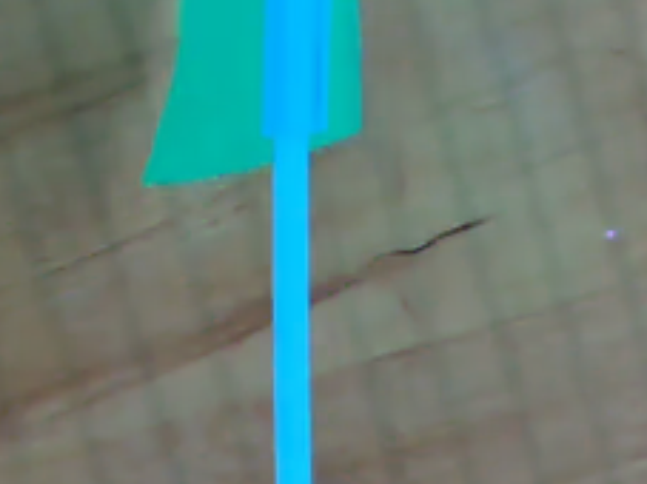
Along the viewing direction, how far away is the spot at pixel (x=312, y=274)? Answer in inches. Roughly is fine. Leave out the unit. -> 30
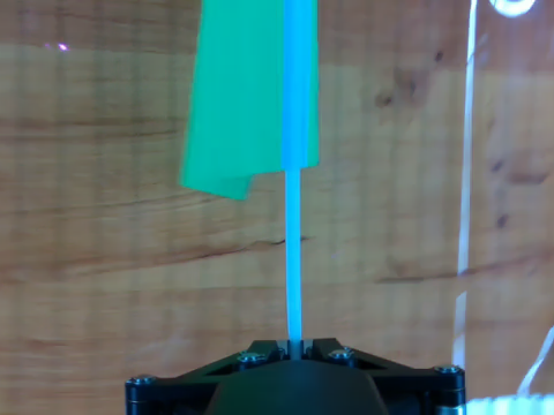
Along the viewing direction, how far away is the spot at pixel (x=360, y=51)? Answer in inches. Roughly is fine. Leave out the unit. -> 26
